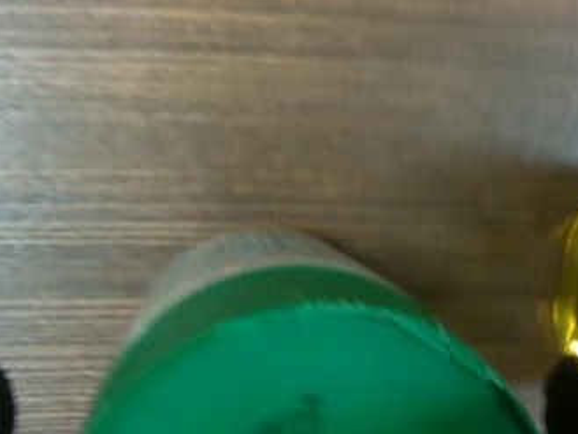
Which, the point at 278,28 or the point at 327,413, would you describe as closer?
the point at 327,413

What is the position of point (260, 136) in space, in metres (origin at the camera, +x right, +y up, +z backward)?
(-0.008, 0.022, -0.150)

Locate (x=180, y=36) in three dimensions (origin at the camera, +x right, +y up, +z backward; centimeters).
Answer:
(-2.8, 4.7, -14.6)

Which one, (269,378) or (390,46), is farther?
(390,46)

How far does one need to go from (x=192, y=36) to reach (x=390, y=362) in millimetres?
105

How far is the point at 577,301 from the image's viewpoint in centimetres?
15.3

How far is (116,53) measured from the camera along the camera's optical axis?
0.144m

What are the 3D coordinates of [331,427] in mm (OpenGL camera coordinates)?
(5, -26, -73)

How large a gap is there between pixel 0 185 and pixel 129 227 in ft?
0.111

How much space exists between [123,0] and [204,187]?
5.2cm

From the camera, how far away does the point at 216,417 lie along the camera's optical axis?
7.1 cm

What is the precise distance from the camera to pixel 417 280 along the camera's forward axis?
159mm

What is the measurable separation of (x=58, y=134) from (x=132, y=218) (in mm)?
29

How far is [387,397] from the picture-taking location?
0.242 ft

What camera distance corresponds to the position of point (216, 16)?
14.7cm

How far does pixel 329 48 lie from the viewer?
0.151m

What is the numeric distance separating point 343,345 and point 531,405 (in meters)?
0.118

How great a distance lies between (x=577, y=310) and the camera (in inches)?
6.01

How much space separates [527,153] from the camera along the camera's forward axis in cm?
16.0

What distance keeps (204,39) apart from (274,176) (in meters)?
0.040

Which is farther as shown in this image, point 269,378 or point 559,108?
point 559,108
